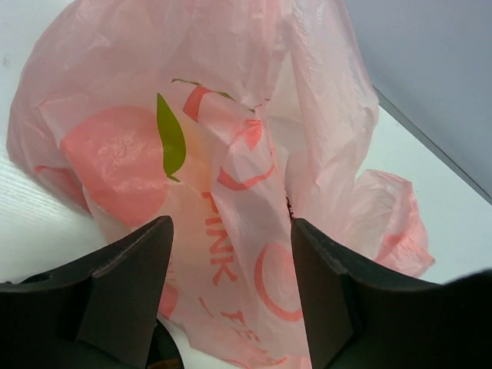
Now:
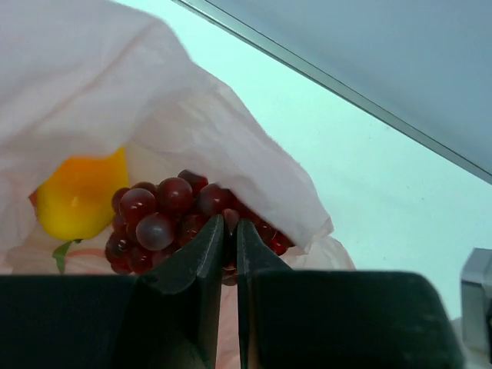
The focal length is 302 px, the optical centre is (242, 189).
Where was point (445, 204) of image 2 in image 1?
[431, 196]
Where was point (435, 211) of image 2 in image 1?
[423, 202]
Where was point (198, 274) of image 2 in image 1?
on the gripper
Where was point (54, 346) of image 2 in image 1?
on the gripper
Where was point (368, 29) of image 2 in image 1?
[399, 32]
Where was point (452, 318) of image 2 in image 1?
on the gripper
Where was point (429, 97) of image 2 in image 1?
[435, 100]
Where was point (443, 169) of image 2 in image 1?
[433, 166]
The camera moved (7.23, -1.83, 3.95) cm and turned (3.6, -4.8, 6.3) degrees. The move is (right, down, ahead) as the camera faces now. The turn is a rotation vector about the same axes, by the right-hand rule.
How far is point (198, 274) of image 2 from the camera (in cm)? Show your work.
Same point in image 1: it moves with the camera, so can't triangulate
Depth by eye ~ 7.8 cm
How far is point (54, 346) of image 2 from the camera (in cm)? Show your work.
Same point in image 1: it moves with the camera, so can't triangulate
Depth by eye ~ 2.9 cm
